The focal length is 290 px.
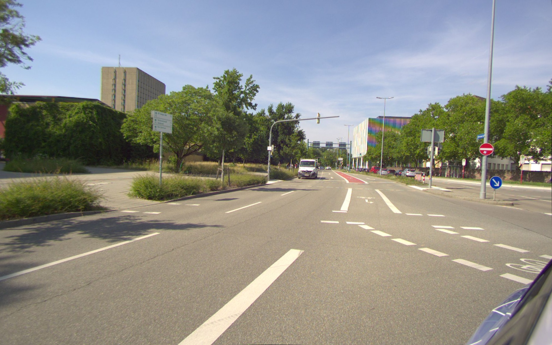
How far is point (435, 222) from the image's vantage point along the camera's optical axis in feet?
25.7

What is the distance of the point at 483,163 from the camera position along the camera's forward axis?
7350 centimetres

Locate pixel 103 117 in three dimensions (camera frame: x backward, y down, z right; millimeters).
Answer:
(-28060, -4869, -16596)

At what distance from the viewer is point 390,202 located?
12470mm

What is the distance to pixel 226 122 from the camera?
637 inches

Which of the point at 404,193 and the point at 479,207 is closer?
the point at 479,207

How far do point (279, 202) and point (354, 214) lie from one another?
3535 mm

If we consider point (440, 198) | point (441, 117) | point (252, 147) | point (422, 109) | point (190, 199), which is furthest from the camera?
point (422, 109)

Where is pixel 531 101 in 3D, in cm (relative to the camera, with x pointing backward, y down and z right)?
(-4745, -1084, 4308)

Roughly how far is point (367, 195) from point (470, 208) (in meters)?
5.08

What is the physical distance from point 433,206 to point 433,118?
65.6 m

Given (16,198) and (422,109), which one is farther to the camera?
(422,109)

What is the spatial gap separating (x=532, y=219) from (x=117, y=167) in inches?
1135

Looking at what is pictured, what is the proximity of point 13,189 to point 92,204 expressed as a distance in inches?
72.0

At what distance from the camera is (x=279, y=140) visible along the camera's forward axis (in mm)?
78792

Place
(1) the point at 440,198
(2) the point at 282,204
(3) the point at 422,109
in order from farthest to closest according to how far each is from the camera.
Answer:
(3) the point at 422,109 > (1) the point at 440,198 > (2) the point at 282,204

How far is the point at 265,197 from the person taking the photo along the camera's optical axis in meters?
13.0

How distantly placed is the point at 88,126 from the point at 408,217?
2856cm

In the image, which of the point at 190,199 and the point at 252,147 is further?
the point at 252,147

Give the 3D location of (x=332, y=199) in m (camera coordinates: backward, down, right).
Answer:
(-12.94, 1.34, 2.74)

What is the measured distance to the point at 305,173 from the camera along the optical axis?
105ft

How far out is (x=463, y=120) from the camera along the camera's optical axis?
2444 inches

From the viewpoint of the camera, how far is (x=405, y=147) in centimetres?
7298
